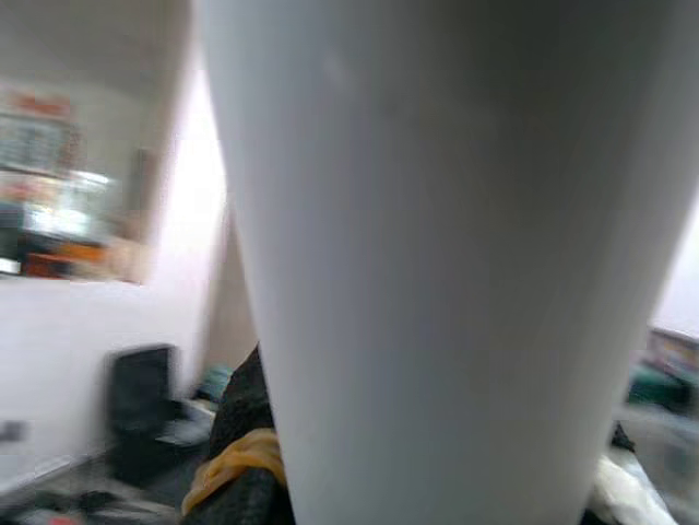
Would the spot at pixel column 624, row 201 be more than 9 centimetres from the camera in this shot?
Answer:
No.
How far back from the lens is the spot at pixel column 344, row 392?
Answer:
Roughly 5.6 centimetres.
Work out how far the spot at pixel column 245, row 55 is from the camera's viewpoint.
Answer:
The camera is 4.6 centimetres from the spot at pixel column 245, row 55.
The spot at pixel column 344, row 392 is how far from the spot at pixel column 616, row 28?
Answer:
Around 4.7 centimetres, point to point.
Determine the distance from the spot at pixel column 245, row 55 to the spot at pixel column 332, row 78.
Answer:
Around 1.0 centimetres.
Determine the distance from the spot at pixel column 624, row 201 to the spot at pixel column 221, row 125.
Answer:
About 4.6 centimetres apart.
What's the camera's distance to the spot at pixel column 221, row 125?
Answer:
That's 5.3 centimetres.
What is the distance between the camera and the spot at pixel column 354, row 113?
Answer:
4.4 centimetres or so.
